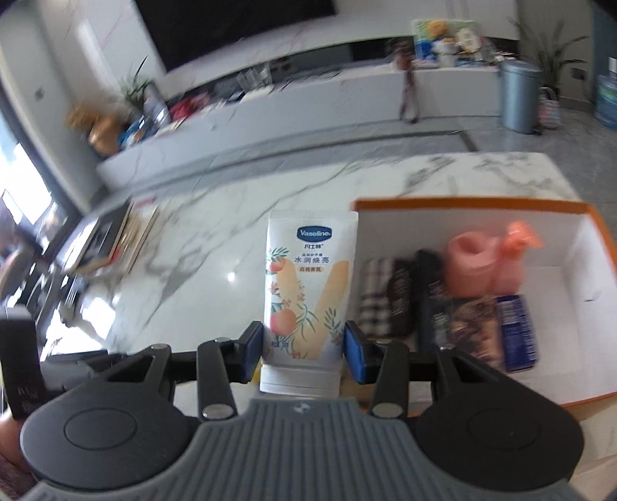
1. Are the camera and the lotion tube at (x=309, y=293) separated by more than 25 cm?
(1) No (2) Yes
(1)
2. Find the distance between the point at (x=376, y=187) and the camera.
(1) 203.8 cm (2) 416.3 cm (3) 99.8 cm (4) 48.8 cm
(4)
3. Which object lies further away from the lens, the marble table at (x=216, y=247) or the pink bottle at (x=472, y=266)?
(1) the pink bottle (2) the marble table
(2)
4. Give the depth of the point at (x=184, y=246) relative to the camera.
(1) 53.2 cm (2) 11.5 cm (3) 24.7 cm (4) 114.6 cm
(1)
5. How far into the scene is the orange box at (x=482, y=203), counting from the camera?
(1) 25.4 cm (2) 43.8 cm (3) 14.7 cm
(1)
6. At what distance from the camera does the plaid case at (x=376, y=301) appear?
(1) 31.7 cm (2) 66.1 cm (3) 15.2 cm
(1)
